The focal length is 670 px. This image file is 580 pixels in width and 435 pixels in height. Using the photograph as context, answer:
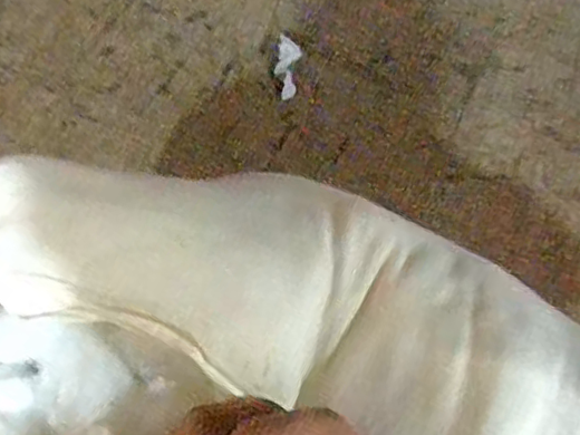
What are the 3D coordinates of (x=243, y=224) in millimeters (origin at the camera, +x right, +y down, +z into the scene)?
(-19, 3, 269)

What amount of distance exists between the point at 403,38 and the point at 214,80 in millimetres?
287

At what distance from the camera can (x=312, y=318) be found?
277 millimetres

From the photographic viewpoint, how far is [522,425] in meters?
0.26

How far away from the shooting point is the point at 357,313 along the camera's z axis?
28.8 cm

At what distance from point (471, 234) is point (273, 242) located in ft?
2.00

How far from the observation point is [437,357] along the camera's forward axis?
27.3cm

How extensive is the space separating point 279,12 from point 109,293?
0.84 metres

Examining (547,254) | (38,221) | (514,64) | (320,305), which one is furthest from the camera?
(514,64)

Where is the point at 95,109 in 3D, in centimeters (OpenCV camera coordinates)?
(-26.9, -14.9, 91.9)

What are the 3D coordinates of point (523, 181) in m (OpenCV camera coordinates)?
(0.301, -0.047, 0.877)

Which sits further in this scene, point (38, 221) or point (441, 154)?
point (441, 154)

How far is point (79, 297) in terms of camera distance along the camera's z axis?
25.8 centimetres

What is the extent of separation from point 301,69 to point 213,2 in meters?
0.19

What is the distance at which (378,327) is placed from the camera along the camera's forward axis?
281 mm

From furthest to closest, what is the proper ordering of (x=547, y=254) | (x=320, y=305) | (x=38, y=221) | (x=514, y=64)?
1. (x=514, y=64)
2. (x=547, y=254)
3. (x=320, y=305)
4. (x=38, y=221)

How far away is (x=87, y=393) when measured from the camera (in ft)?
0.84

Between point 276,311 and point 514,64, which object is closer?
point 276,311

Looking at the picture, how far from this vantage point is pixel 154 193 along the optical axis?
0.26 metres

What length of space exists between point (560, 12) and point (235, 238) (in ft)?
3.07

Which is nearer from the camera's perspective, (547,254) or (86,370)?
(86,370)

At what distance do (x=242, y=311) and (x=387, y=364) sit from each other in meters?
0.06

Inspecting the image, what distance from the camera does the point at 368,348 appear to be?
27.7 cm
